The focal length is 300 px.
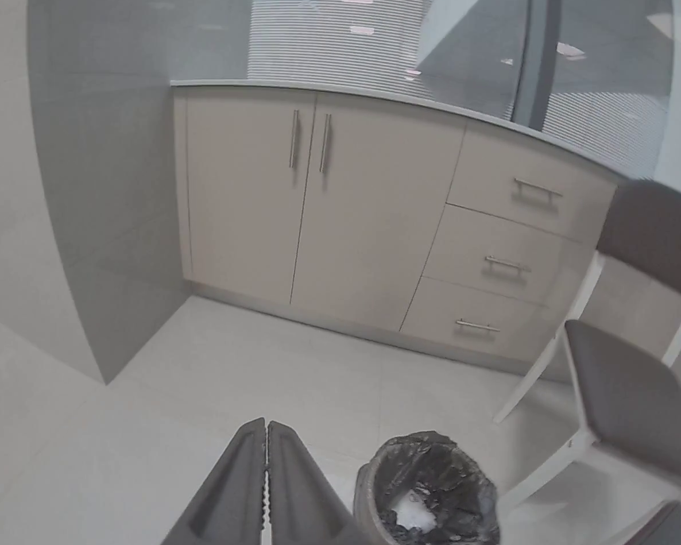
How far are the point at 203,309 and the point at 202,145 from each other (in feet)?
1.978

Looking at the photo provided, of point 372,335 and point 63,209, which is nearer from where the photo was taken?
point 63,209

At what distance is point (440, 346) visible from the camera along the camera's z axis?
3.530 feet

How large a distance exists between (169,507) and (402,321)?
0.831 metres

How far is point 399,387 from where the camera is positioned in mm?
937

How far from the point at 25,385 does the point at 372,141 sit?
1.217 meters

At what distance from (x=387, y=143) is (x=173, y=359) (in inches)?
34.39

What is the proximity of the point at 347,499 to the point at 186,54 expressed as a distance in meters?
1.259

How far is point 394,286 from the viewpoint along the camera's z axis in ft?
3.032

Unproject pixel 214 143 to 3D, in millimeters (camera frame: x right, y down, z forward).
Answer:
(-341, -370, 751)

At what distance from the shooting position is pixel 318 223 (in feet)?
2.780

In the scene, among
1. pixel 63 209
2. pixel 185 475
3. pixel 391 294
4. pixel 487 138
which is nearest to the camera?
pixel 63 209

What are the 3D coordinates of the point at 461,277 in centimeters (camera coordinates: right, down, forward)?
(35.9, 1.5, 88.7)

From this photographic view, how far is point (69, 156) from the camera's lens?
15.58 inches

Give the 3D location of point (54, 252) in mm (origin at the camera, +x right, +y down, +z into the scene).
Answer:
(-567, -43, 423)

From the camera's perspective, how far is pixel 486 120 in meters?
0.674

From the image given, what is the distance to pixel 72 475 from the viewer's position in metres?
0.414

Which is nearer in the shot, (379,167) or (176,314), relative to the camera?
(379,167)

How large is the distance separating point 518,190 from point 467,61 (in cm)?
62.7

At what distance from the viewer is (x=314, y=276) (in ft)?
3.066

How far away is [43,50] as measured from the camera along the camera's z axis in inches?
10.23

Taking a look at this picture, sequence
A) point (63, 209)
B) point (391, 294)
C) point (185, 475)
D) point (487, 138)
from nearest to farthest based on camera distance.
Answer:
point (63, 209), point (185, 475), point (487, 138), point (391, 294)

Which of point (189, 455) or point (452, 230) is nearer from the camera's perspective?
point (189, 455)
